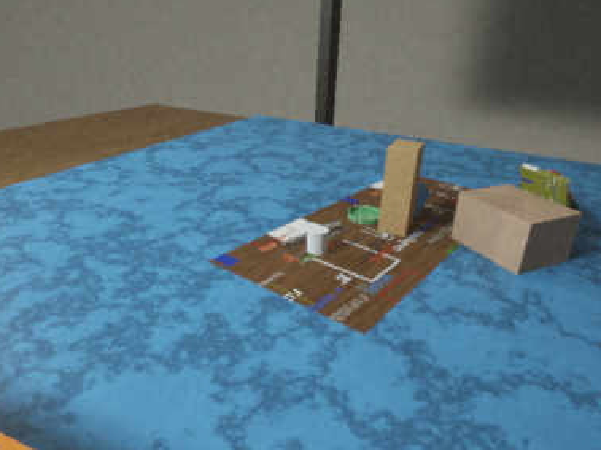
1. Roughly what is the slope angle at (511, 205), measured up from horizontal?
2 degrees.
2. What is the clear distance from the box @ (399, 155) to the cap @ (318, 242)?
9.0 cm.
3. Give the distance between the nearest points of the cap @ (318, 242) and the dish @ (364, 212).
9.1 cm.
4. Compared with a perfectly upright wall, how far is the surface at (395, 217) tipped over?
0 degrees.
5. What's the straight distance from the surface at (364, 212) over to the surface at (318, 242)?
15.3 cm.
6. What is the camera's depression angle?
24 degrees.
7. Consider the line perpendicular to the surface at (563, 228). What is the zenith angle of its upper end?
90 degrees.
